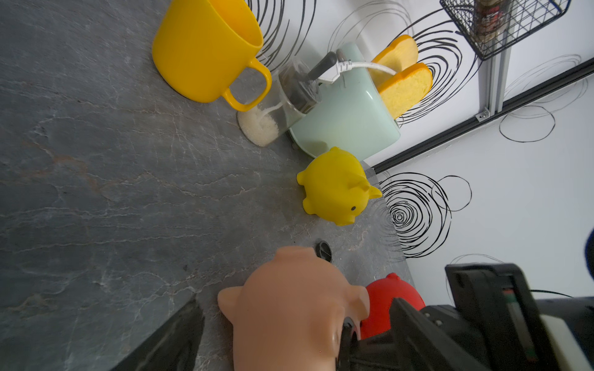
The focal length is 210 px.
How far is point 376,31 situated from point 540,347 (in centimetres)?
51.8

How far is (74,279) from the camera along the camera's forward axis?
12.6 centimetres

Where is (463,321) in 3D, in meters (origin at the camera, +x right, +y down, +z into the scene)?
(0.100, 0.075, 0.123)

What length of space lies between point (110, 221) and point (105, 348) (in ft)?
0.24

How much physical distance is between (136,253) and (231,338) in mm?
105

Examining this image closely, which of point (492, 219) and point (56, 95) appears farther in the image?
point (492, 219)

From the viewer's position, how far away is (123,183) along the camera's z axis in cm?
16.4

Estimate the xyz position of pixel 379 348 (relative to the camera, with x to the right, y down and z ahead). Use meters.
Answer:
(0.055, 0.099, 0.136)

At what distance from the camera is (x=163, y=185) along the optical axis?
188mm

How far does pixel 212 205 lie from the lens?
0.22 meters

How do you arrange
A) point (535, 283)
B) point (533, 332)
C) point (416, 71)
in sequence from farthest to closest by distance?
point (535, 283) > point (416, 71) > point (533, 332)

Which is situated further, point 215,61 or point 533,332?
point 215,61

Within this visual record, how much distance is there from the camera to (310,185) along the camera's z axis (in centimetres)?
34.3

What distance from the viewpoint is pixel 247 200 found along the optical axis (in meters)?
0.26

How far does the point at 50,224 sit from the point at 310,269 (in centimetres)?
16.9

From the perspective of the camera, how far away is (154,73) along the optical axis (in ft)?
0.73

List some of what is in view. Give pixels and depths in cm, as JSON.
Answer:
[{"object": "yellow piggy bank", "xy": [334, 186], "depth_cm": 31.2}]

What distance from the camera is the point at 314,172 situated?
33.7cm
